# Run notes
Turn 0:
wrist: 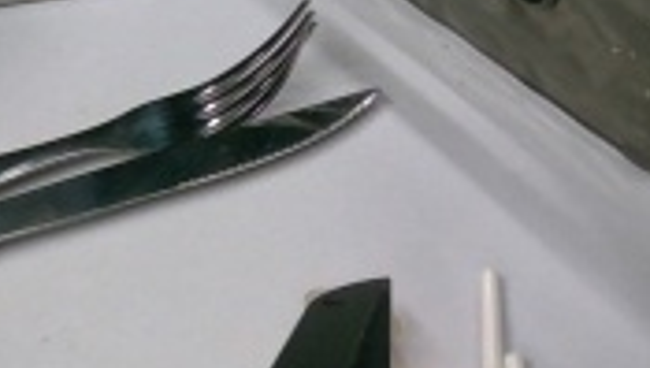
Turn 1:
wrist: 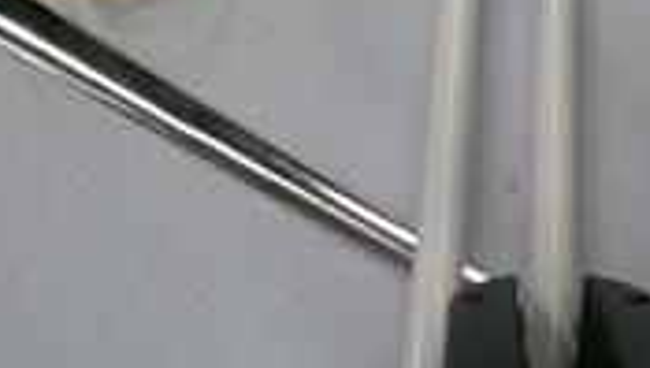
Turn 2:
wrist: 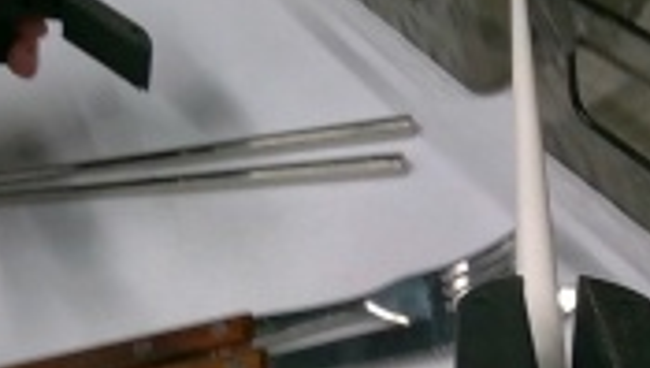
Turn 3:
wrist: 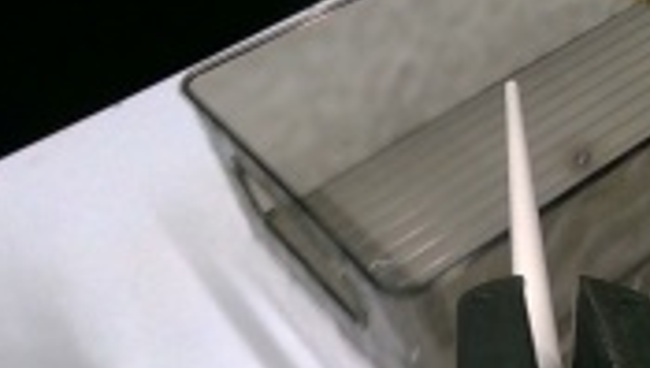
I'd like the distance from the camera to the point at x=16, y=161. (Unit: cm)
Estimated at 45.5 centimeters.

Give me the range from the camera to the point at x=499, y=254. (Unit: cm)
Looks like 21.5 centimeters.

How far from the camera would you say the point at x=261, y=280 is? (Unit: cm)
Roughly 33.9 centimeters from the viewpoint.

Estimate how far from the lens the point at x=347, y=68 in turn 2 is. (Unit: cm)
Its depth is about 38.6 centimeters.

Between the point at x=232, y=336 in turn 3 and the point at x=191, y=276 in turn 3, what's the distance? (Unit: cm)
Looks like 4.3 centimeters.

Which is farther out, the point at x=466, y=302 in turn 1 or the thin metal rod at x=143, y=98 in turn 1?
It would be the thin metal rod at x=143, y=98 in turn 1.

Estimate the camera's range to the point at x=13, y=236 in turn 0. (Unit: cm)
The depth is 21.4 centimeters.

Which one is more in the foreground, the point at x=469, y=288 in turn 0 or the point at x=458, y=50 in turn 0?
Looks like the point at x=469, y=288 in turn 0.

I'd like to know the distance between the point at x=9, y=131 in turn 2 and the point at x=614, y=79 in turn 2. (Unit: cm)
About 30.6 centimeters, straight-line.

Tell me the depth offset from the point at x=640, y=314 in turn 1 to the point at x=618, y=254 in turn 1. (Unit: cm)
2.8 centimeters.

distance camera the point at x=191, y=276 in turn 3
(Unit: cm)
Roughly 35.3 centimeters from the viewpoint.

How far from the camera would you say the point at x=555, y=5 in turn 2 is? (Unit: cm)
It's about 24.3 centimeters away.

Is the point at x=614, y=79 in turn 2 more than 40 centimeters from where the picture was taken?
No.

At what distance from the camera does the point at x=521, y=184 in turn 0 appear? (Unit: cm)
It's about 18.8 centimeters away.

